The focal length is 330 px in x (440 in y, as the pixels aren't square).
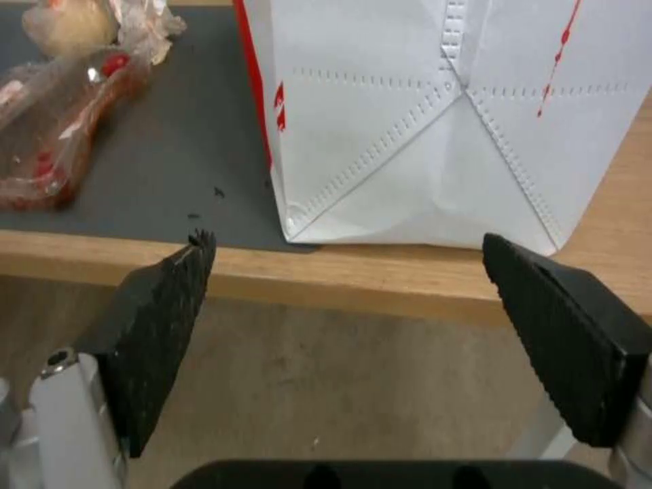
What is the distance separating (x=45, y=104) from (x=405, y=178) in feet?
1.23

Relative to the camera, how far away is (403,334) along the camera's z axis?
1.07 meters

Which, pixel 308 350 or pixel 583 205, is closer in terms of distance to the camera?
pixel 583 205

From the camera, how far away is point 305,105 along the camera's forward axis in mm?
194

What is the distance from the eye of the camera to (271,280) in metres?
0.24

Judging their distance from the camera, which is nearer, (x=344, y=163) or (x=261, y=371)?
(x=344, y=163)

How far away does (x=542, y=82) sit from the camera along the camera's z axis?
0.17m

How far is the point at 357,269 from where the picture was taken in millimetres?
237

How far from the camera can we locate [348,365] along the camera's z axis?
1.01 m

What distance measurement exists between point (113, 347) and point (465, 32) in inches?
6.79

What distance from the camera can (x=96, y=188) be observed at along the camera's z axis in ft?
1.01

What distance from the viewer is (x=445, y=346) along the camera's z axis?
3.450 feet

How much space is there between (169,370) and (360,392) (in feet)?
3.05

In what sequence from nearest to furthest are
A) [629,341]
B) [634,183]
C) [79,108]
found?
[629,341], [634,183], [79,108]

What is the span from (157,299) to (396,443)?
0.92 metres

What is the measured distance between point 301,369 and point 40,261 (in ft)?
2.61

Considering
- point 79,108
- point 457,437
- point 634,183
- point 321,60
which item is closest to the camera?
point 321,60

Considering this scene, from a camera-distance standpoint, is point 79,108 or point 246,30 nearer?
point 246,30

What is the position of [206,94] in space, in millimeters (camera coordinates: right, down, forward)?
(-144, -138, 397)

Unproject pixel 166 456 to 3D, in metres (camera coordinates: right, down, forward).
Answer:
(-0.419, 0.412, 0.859)

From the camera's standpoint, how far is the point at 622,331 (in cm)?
7.6

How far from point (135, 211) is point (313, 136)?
0.19 meters

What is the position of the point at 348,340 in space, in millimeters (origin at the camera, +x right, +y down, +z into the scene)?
(69, 225, 1056)
